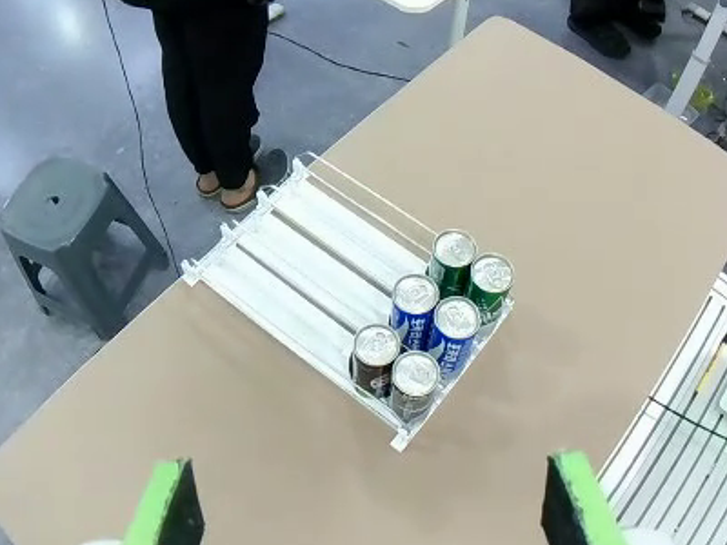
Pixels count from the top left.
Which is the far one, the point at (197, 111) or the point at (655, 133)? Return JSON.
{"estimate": "point at (197, 111)"}
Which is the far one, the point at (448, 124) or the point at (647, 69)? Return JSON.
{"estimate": "point at (647, 69)"}
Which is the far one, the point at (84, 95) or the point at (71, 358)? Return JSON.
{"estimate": "point at (84, 95)"}
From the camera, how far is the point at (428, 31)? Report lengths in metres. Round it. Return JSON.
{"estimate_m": 2.4}
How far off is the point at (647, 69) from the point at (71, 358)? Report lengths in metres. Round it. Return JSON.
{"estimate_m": 2.4}
